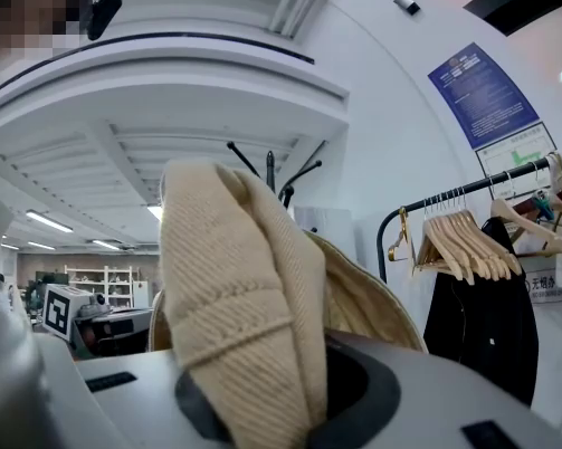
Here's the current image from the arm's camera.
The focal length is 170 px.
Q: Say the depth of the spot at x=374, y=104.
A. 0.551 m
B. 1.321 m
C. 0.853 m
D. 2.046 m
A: C
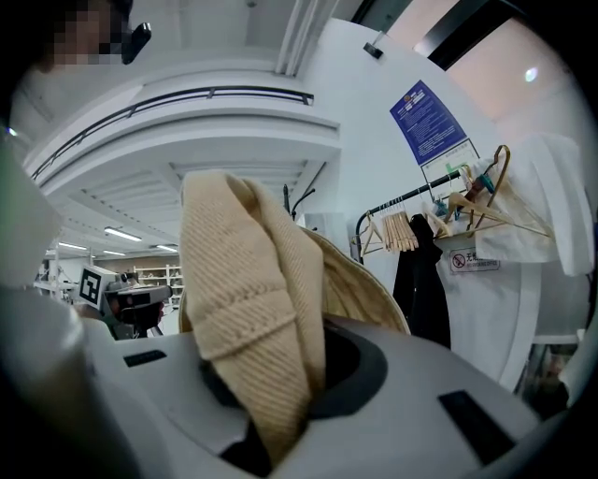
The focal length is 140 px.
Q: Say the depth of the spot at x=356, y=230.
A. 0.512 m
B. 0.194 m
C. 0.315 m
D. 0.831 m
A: D
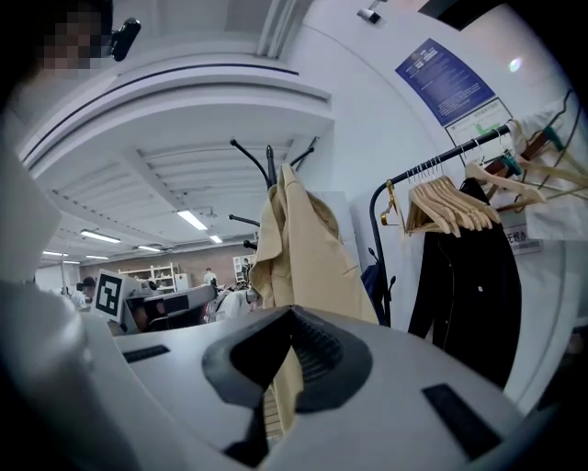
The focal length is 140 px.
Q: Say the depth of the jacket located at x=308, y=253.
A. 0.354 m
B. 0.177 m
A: B
